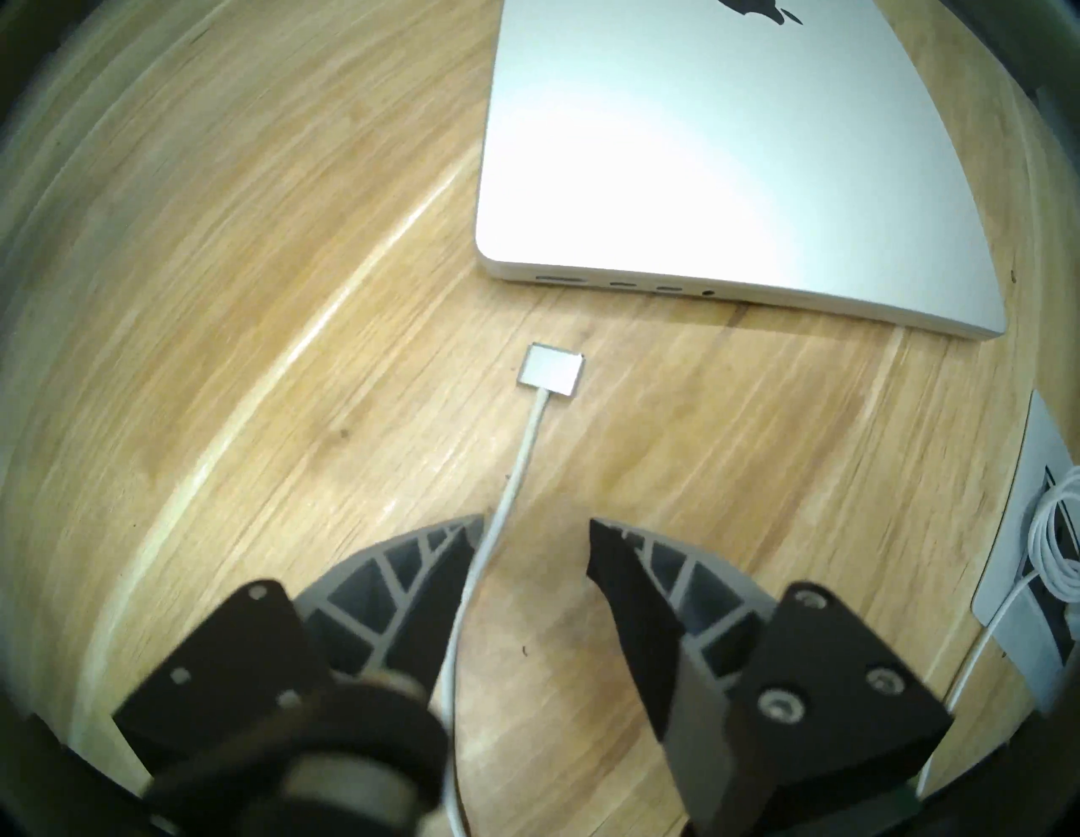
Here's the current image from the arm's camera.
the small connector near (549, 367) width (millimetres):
18
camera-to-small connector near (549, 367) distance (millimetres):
123
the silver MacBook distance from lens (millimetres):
128
